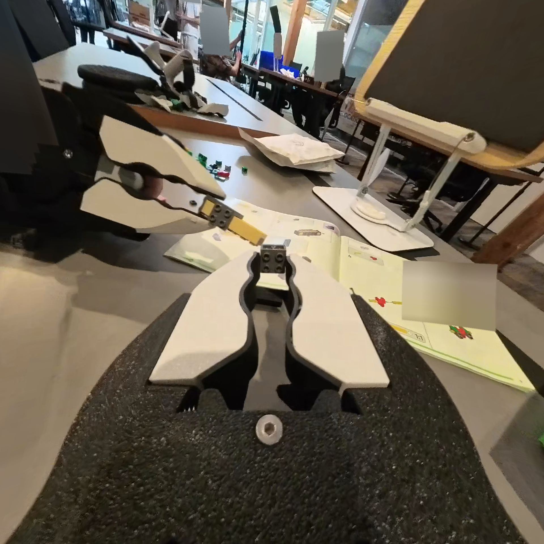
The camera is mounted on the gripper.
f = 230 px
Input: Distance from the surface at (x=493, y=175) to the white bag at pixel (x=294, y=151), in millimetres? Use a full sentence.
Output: Taking depth into account, the white bag at pixel (x=294, y=151) and the surface at (x=493, y=175) are 1498 millimetres apart.
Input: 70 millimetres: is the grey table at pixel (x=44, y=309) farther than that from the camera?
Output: yes
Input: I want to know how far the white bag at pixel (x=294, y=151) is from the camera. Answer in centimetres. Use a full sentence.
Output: The estimated depth of the white bag at pixel (x=294, y=151) from the camera is 51.4 centimetres.
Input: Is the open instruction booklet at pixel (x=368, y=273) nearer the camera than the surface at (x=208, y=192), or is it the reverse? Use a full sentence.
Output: Comparing how far the open instruction booklet at pixel (x=368, y=273) and the surface at (x=208, y=192) are from the camera, the nearer is the surface at (x=208, y=192).
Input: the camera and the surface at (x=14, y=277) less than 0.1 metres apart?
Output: no
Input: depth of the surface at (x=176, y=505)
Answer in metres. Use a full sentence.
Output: The surface at (x=176, y=505) sits 0.040 metres from the camera.
